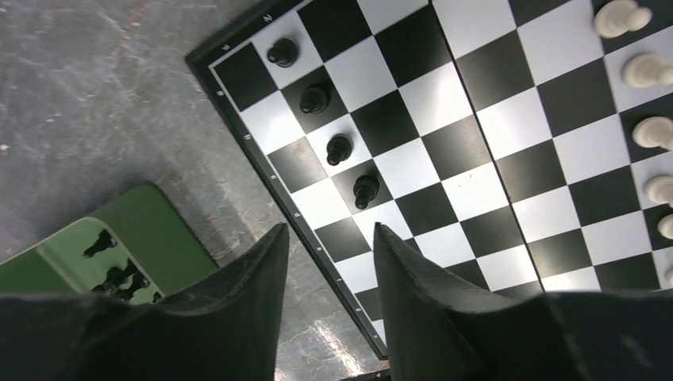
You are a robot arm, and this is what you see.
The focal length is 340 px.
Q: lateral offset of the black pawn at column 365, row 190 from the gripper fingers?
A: Right: 22 mm.
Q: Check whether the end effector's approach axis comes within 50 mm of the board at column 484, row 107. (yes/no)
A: No.
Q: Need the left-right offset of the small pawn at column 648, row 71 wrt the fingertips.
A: Right: 152 mm.
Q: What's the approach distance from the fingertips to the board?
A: 74 mm.
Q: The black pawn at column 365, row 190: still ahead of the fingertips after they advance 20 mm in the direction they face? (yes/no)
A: Yes.
